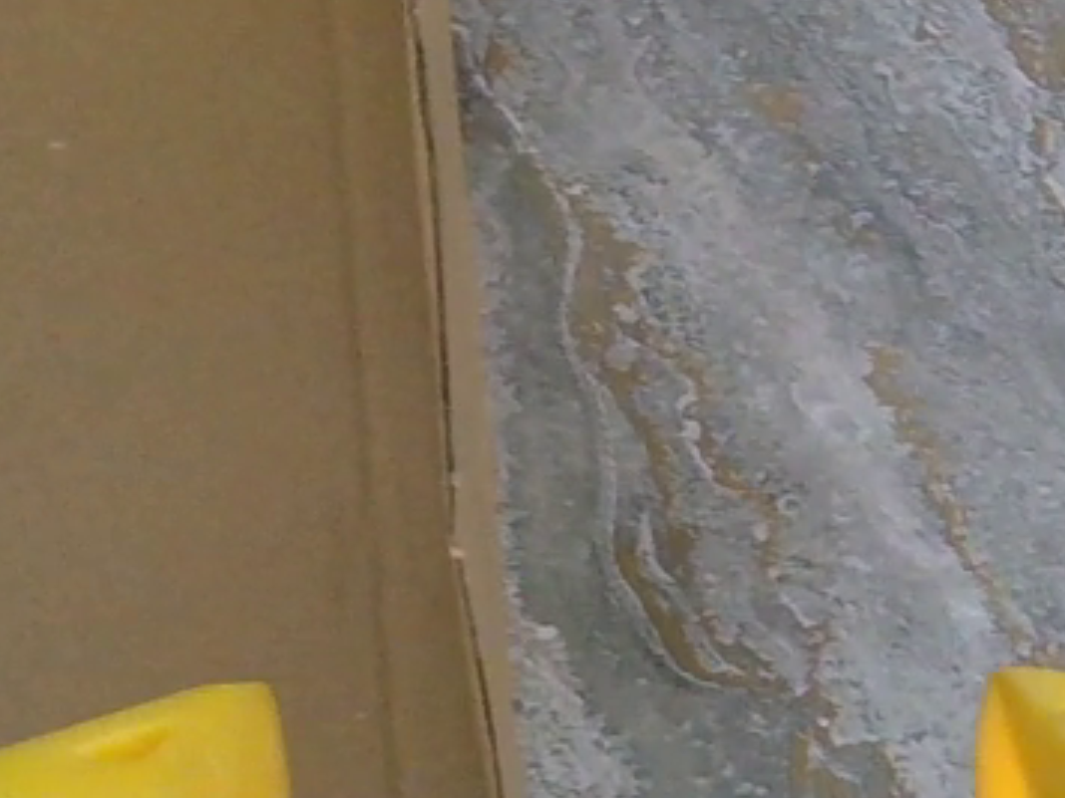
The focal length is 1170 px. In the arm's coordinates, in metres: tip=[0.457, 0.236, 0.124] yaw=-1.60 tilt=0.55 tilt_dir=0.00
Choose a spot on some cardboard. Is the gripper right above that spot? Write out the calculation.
Cardboard: pixel (73, 378)
Where the gripper would land: (639, 566)
Gap right in the image ≈ -0.097 m
Gap up in the image ≈ 0.033 m
Image right, in the arm's axes = (cos(yaw), sin(yaw)) = (cos(-1.60), sin(-1.60)) = (-0.029, -1.000)
Image up, in the arm's axes = (-sin(yaw), cos(yaw)) = (1.000, -0.029)
Move = gap right × image right + gap up × image up = -0.097 × (-0.029, -1.000) + 0.033 × (1.000, -0.029) = (0.036, 0.096) m
New position = tip + move = (0.457, 0.236) + (0.036, 0.096) = (0.493, 0.332) m
Distance to move = √(0.036² + 0.096²) = 0.103 m
Lined up (within 0.02 m)? 0.103 ≥ 0.02, so no
